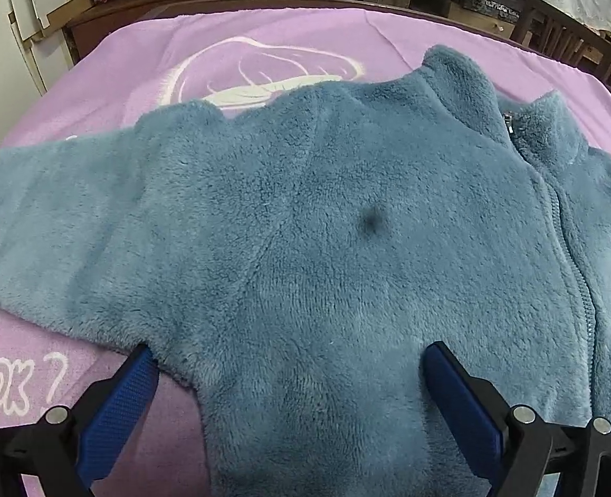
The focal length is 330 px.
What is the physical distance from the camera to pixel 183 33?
0.950 ft

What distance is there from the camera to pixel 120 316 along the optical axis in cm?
10.4

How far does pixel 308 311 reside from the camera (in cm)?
10.7

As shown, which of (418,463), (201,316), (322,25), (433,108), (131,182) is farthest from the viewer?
(322,25)

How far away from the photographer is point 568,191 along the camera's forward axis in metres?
0.153

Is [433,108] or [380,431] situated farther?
[433,108]

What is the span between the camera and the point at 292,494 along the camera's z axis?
0.077m

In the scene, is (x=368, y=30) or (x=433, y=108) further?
(x=368, y=30)

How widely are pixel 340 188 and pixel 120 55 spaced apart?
30.7 centimetres

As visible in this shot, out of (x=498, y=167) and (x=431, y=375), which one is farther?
(x=498, y=167)

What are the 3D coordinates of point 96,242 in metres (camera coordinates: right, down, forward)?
(-0.092, -0.003, 0.121)

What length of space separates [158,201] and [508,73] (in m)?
0.403

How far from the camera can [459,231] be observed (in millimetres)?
131

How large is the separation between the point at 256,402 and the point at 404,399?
4.7cm

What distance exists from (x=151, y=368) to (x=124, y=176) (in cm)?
9.9

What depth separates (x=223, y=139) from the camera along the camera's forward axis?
0.486 feet

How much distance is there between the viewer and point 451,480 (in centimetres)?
7.7

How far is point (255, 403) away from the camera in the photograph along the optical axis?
9.1 cm

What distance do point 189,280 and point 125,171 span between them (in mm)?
78

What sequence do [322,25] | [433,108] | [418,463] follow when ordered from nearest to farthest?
1. [418,463]
2. [433,108]
3. [322,25]

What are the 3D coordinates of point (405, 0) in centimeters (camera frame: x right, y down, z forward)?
(34.5, -82.9, 81.5)

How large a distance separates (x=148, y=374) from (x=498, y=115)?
0.228 metres

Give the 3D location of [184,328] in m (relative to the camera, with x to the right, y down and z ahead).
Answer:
(-0.041, 0.027, 0.103)
